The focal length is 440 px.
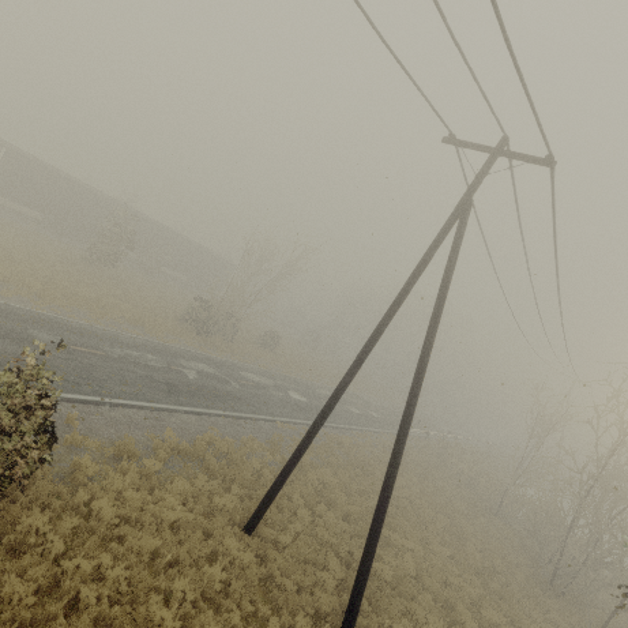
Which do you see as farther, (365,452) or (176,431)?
(365,452)

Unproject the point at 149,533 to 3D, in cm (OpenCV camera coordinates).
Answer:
(-377, 500, 973)

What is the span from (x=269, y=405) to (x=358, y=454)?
5844 millimetres

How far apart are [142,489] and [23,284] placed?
15.6m

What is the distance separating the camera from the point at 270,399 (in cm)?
2489

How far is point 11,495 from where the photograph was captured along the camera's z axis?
8.81m

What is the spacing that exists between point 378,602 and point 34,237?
3400 cm

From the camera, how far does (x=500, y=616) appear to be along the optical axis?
14921 millimetres

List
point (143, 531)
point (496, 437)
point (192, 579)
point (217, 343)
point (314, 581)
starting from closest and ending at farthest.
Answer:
point (192, 579)
point (143, 531)
point (314, 581)
point (217, 343)
point (496, 437)

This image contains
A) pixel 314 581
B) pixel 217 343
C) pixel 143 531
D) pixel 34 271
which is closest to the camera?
pixel 143 531

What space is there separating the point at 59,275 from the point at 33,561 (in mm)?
21792

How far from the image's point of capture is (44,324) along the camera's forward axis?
17179 mm

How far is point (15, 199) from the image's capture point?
3289 centimetres

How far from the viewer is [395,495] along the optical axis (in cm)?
2196

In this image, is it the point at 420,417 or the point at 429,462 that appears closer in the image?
the point at 429,462

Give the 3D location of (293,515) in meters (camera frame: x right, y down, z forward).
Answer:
(-0.73, 6.79, 14.67)

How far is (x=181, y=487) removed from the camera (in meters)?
11.7

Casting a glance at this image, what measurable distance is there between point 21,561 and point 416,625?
10797 millimetres

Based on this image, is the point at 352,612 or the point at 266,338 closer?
the point at 352,612

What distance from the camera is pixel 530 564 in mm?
22687

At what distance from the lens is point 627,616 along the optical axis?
22995 mm

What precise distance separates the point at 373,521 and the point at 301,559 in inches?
135
